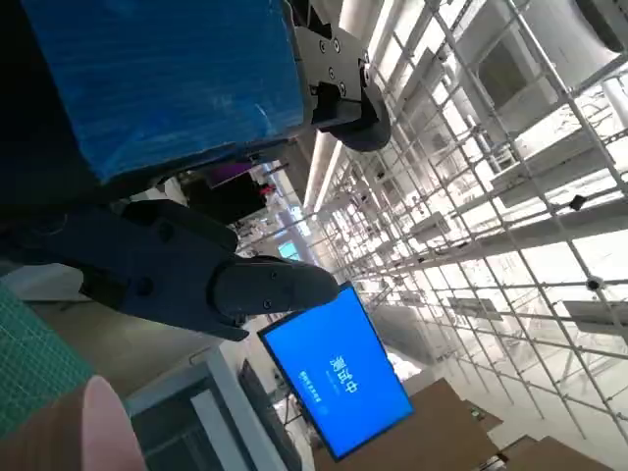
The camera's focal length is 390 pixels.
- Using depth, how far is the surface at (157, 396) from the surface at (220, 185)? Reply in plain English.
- I get 0.92 metres.
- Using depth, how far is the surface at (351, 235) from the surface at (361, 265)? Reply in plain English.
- I get 0.52 metres.
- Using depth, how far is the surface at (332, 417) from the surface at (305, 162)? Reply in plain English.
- I get 4.98 metres.
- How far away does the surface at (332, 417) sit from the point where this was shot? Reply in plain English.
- Roughly 1.20 metres from the viewpoint.
